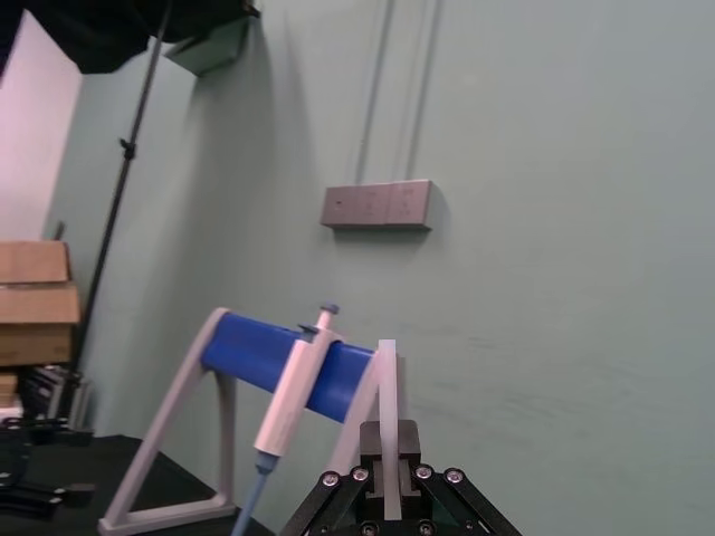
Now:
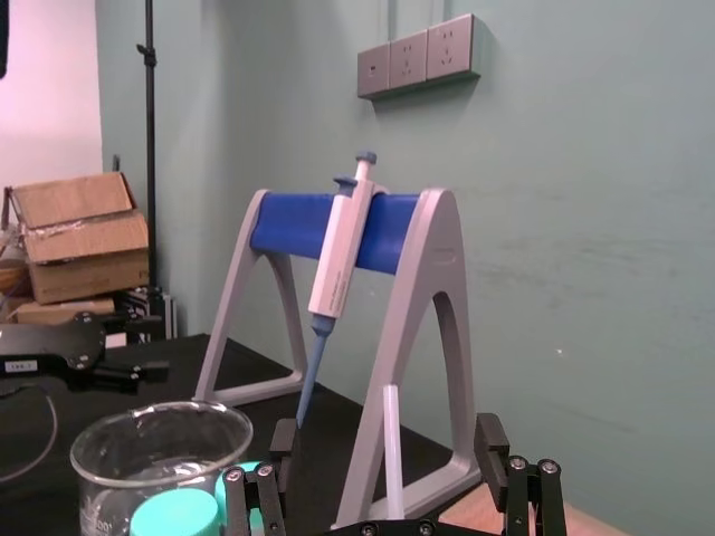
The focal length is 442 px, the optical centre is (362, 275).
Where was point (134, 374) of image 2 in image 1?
[56, 498]
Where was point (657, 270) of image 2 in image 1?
[570, 429]
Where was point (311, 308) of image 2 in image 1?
[257, 445]
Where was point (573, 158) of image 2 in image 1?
[504, 315]
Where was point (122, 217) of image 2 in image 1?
[53, 288]
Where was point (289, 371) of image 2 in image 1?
[213, 492]
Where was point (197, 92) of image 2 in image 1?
[165, 183]
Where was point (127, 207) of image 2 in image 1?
[62, 278]
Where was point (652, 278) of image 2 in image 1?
[566, 436]
